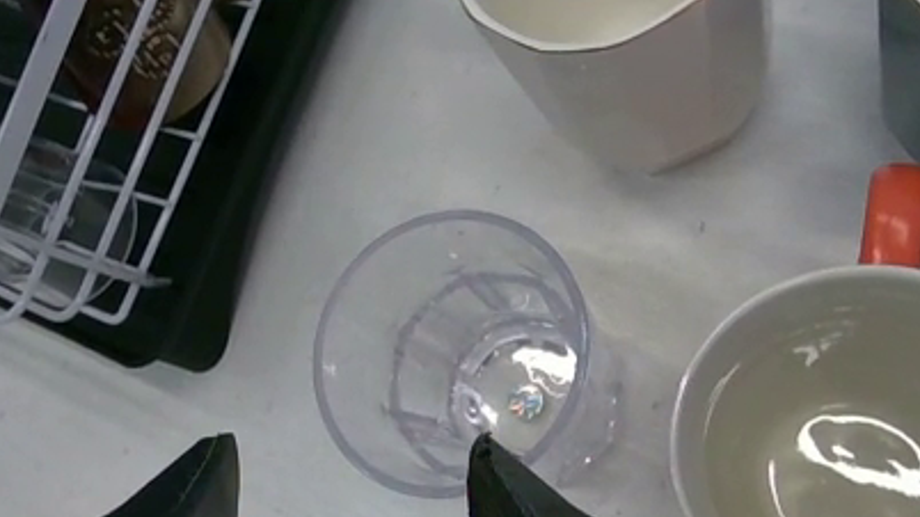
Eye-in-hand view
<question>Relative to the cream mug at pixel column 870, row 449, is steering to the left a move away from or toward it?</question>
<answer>away from</answer>
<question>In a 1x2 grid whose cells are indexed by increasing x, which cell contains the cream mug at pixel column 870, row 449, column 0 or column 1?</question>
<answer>column 1</answer>
